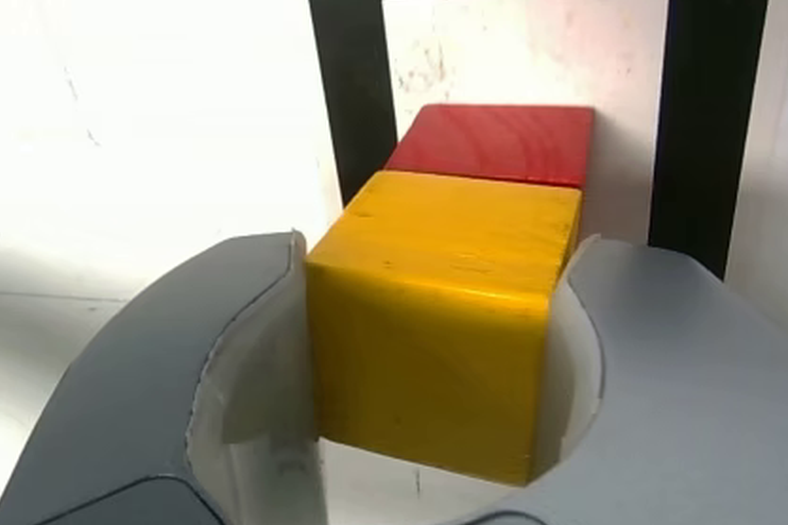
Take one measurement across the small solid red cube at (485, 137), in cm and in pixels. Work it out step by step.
Actual size ≈ 3.9 cm
Edges: (407, 130), (587, 148)
Size in the image = √((587 − 407)² + (148 − 130)²) = 181 px
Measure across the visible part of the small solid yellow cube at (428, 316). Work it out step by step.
Actual size ≈ 5.3 cm
Edges: (401, 458), (455, 178)
Size in the image = √((455 − 401)² + (458 − 178)²) = 285 px
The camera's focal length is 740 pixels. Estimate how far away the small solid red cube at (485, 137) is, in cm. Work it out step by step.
Distance = focal length × actual size / size in the image = 740 × 3.9 / 181 = 15.9 cm
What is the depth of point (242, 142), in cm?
20.7
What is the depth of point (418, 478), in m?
0.263
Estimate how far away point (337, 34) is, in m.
0.180
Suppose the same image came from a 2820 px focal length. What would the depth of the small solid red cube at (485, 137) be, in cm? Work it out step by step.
Distance = focal length × actual size / size in the image = 2820 × 3.9 / 181 = 60.8 cm
